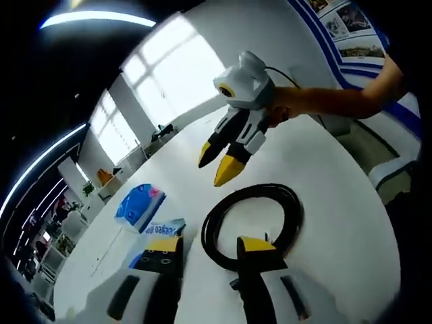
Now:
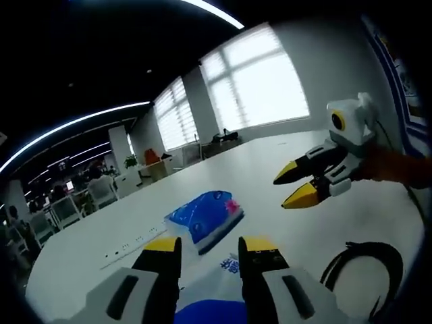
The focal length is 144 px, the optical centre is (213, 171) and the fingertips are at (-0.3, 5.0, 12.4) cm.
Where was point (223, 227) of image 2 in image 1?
[151, 208]
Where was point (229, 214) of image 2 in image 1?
[152, 199]
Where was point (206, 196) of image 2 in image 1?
[132, 191]
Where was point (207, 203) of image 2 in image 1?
[134, 196]
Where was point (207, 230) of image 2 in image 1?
[139, 214]
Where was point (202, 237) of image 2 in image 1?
[137, 219]
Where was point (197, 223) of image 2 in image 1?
[129, 211]
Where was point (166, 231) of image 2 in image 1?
[122, 228]
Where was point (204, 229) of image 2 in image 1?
[136, 214]
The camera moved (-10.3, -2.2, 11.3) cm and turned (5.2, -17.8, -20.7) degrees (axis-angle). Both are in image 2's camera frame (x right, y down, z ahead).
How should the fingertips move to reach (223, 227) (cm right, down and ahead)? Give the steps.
In image 1: (151, 208)
Lens distortion: too large to triangulate
Depth by eye ≈ 25.4 cm
Right of the camera ≈ 1.9 cm
Down from the camera ≈ 10.4 cm
From the fingertips = (right, down, depth) − fingertips = (1.9, 10.4, 25.4) − (-0.3, 5.0, 12.4) = (2.2, 5.4, 13.0) cm
Between the fingers? no
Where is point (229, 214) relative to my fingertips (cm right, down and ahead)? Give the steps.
In image 1: (152, 199)
Lens distortion: too large to triangulate
Depth by eye ≈ 27.0 cm
Right of the camera ≈ 3.0 cm
Down from the camera ≈ 8.5 cm
From the fingertips = (right, down, depth) − fingertips = (3.0, 8.5, 27.0) − (-0.3, 5.0, 12.4) = (3.3, 3.5, 14.6) cm
Between the fingers? no
